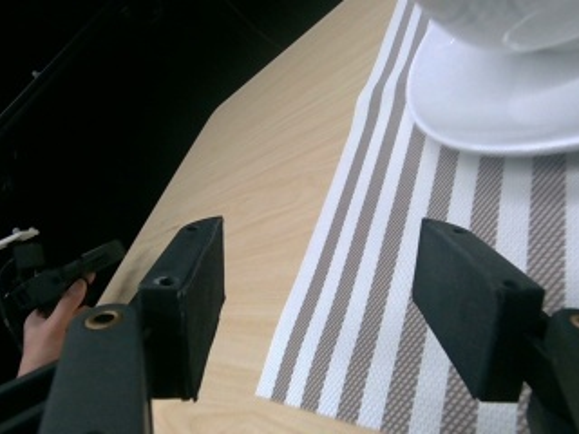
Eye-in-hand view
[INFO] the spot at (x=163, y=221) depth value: 59.0 cm
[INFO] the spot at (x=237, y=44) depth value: 150.9 cm
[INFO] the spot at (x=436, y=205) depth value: 18.6 cm
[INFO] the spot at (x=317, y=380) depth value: 17.9 cm
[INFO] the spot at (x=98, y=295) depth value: 114.7 cm
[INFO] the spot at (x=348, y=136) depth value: 29.1 cm
